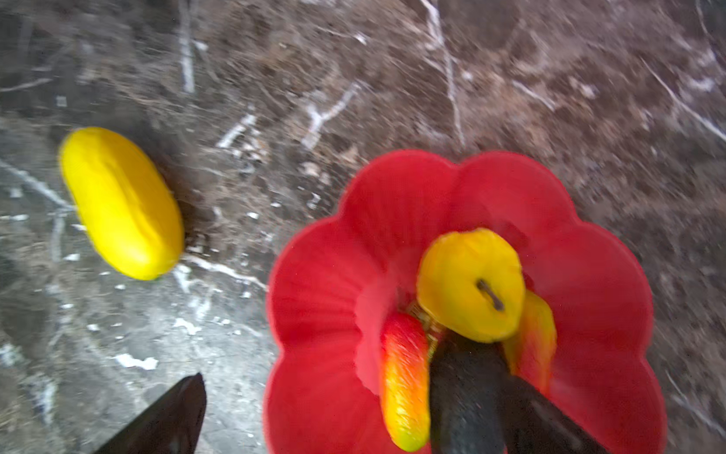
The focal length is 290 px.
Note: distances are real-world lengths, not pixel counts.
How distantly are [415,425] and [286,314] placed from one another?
0.101 metres

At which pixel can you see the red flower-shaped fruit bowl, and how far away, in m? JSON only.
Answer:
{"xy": [387, 197], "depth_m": 0.215}

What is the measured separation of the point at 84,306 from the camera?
220 mm

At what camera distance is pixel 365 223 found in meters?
0.214

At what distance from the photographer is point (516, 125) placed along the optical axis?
26.2cm

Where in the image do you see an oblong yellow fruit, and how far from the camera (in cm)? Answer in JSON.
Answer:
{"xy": [121, 202], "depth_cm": 18.4}

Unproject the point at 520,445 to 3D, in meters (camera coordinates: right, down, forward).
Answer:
(0.043, 0.056, 0.084)

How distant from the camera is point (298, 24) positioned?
0.847 ft

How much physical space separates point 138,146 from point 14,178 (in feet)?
0.330

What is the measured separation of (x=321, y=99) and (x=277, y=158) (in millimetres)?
62

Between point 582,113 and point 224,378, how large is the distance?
36.3cm

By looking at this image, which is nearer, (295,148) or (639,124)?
(295,148)

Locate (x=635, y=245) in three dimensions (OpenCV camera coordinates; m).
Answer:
(0.226, 0.014, 0.256)

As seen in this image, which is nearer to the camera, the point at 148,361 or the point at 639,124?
the point at 148,361

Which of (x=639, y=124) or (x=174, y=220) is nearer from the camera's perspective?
(x=174, y=220)

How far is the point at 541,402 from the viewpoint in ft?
0.258

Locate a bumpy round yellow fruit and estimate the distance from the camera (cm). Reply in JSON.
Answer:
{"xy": [471, 286], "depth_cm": 17.8}

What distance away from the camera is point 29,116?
232 millimetres

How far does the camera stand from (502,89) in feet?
0.869

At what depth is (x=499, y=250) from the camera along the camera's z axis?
18.4 centimetres
